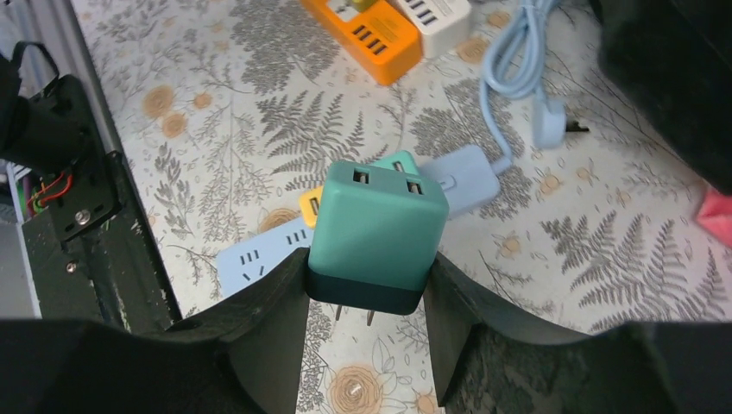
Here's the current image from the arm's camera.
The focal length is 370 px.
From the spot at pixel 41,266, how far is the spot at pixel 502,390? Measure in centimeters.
46.3cm
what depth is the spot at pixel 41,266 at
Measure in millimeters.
366mm
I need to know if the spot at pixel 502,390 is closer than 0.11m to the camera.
yes
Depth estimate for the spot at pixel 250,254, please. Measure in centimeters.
29.8cm
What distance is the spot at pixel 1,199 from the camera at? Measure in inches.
15.9in
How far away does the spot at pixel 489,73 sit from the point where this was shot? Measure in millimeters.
299mm
